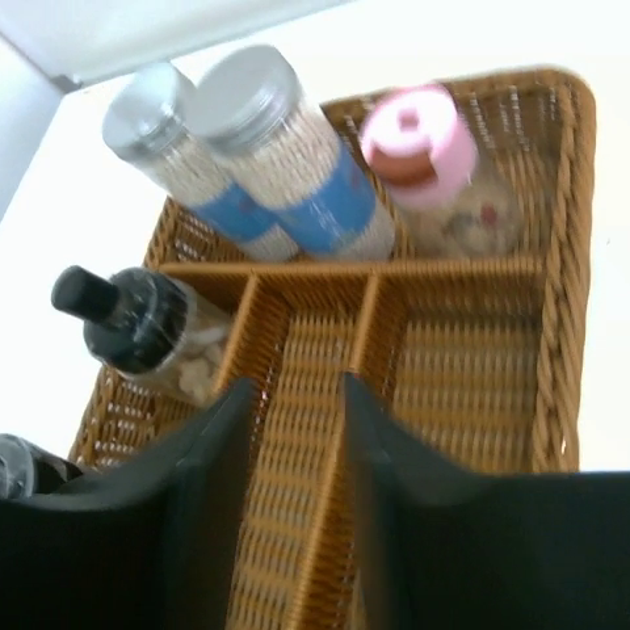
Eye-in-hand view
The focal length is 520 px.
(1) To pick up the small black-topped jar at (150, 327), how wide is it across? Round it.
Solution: Around 6 cm
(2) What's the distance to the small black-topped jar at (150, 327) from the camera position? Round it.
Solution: Around 27 cm
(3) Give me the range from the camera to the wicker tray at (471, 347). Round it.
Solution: Around 29 cm
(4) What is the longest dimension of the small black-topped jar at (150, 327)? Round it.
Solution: Around 10 cm
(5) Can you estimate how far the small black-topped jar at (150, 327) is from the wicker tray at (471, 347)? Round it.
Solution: Around 18 cm
